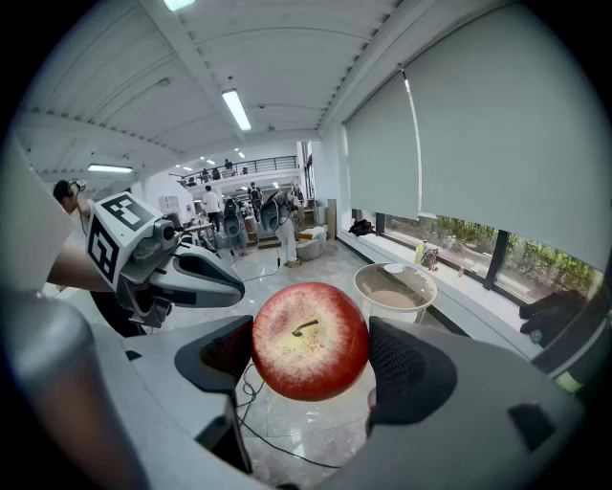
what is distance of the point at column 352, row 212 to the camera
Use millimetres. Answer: 3138 mm.
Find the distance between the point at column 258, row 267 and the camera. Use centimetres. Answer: 256.9 cm.
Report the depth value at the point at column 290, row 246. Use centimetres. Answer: 235.2 cm.
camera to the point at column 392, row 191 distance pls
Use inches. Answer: 68.5 in.
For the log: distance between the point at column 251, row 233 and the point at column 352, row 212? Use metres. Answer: 2.639 m.
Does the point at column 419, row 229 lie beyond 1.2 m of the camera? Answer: Yep.
